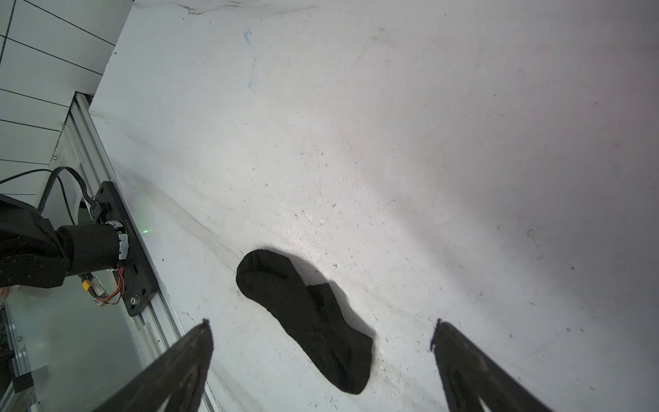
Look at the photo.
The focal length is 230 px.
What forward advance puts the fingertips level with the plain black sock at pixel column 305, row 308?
about 76 mm
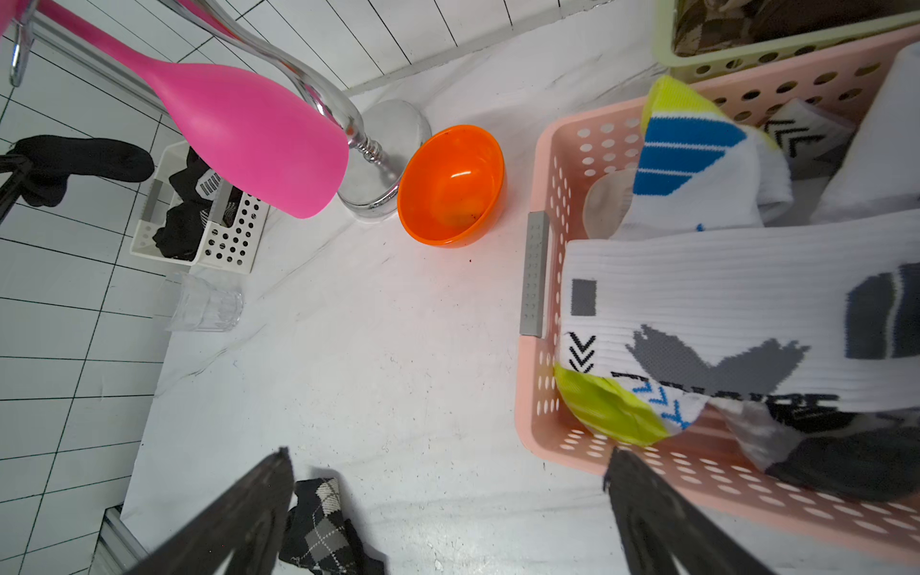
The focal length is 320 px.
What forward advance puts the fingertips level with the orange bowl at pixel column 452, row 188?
about 285 mm
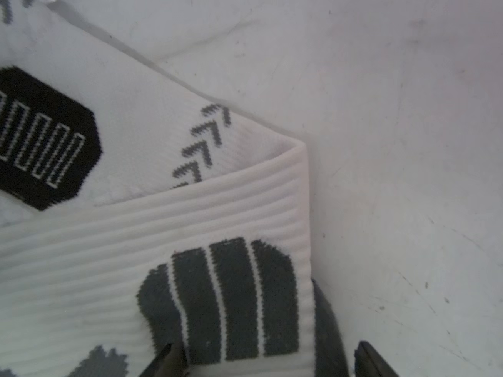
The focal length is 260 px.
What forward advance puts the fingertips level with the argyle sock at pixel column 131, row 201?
about 28 mm
